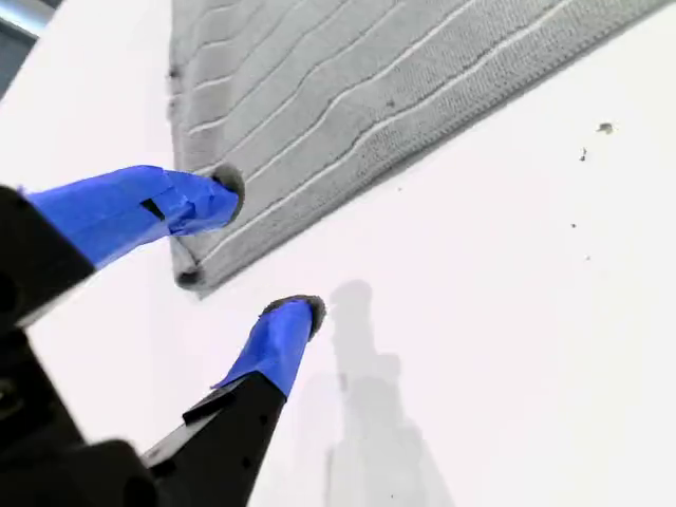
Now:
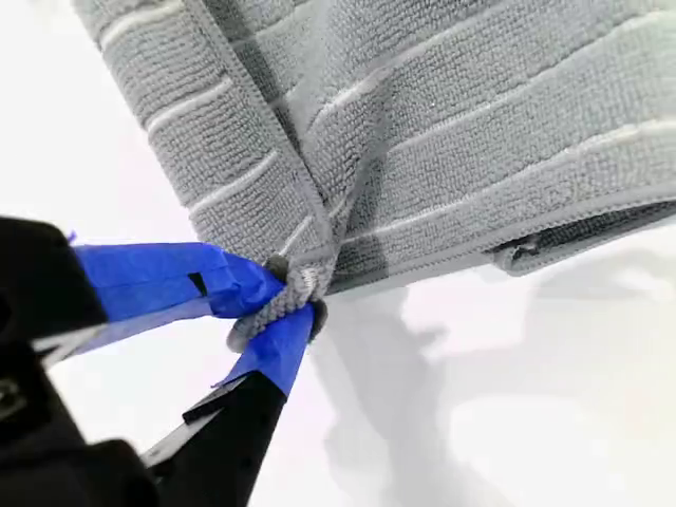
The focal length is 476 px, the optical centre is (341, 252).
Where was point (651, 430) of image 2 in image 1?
[302, 428]
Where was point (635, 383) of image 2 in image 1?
[299, 387]
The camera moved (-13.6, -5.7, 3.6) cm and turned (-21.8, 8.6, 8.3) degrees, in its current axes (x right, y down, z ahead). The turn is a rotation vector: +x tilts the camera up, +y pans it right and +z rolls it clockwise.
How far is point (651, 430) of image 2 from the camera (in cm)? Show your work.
Match in image 1: (302, 428)
Lens distortion: small
With the camera's turn undone = (302, 428) rotated by (21.8, -8.6, -8.3) degrees = (245, 250)
Disparity in x = 245 - 651 = -406 px
Pixels from centre = 245 - 341 = -96 px
Depth = (focal length * move right - pixels from centre * move ahead) / disparity = (476 * (-13.6) - (-96) * 3.6) / (-406) = (-6473.6 - (-345.6)) / (-406) = -6128 / (-406) = 15.1 cm
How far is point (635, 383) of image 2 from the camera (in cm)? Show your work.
Match in image 1: (299, 387)
Lens distortion: small
With the camera's turn undone = (299, 387) rotated by (21.8, -8.6, -8.3) degrees = (234, 213)
Disparity in x = 234 - 635 = -401 px
Pixels from centre = 234 - 341 = -107 px
Depth = (focal length * move right - pixels from centre * move ahead) / disparity = (476 * (-13.6) - (-107) * 3.6) / (-401) = (-6473.6 - (-385.2)) / (-401) = -6088.4 / (-401) = 15.2 cm
